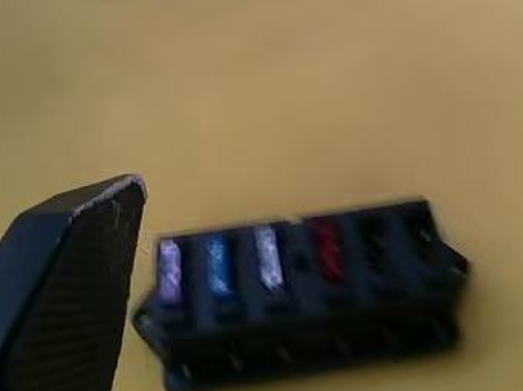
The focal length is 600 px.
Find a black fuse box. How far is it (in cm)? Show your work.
Position in the image: (361, 287)
Endpoints: (288, 221), (313, 372)
Span in pixels = √((313 - 288)² + (372 - 221)²) = 153 px
Real span ≈ 4.6 cm
Depth = focal length · real span / span in pixels = 600 · 4.6 / 153 = 18.0 cm
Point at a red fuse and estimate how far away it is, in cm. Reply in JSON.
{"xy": [328, 242], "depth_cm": 18.5}
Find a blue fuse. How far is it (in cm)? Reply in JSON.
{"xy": [219, 258], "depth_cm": 18.0}
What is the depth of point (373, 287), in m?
0.174
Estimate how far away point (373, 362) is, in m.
0.188
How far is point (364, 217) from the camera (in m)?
0.190
